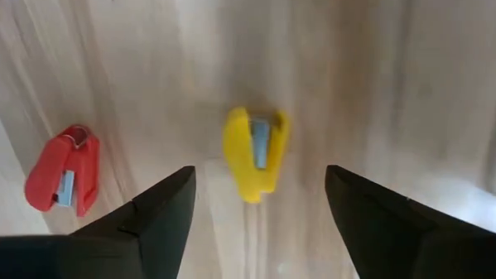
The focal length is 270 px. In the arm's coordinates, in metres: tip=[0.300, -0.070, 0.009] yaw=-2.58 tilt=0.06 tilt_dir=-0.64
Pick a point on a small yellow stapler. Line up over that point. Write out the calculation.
Small yellow stapler: at (255, 134)
Where the gripper would land: (265, 176)
Offset right in the picture ≈ -0.005 m
Offset up in the picture ≈ 0.017 m
Picture right, in the arm's axes = (cos(yaw), sin(yaw)) = (cos(-2.58), sin(-2.58)) = (-0.846, -0.533)
Picture up, in the arm's axes = (-sin(yaw), cos(yaw)) = (0.533, -0.846)
Move = offset right × picture right + offset up × picture up = -0.005 × (-0.846, -0.533) + 0.017 × (0.533, -0.846) = (0.013, -0.012) m
Target = tip + move = (0.300, -0.070) + (0.013, -0.012) = (0.313, -0.082) m
Distance to move = √(0.013² + (-0.012)²) = 0.018 m
Lined up before moving (within 0.02 m)? 0.018 < 0.02, so yes
